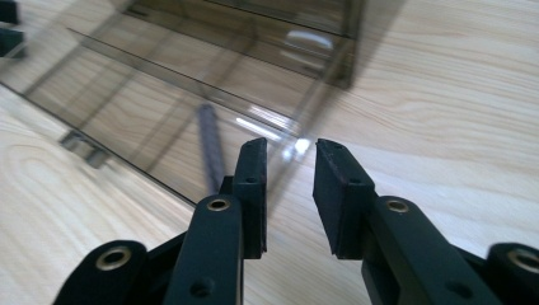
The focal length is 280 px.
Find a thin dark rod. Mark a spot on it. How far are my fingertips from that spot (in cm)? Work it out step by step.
Where the fingertips would meet: pixel (290, 168), depth ≈ 11.2 cm
Thin dark rod: pixel (210, 142), depth ≈ 16.4 cm
Forward = object depth - fingertip depth = 16.4 - 11.2 = 5.2 cm
Right of the fingertips ≈ -4.4 cm
Down from the fingertips ≈ -1.2 cm
Distance = sqrt(forward^2 + right^2 + down^2) = sqrt(5.2^2 + (-4.4)^2 + (-1.2)^2) = 6.9 cm
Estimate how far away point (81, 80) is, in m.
0.221
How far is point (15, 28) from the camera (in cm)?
27.5
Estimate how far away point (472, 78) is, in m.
0.170
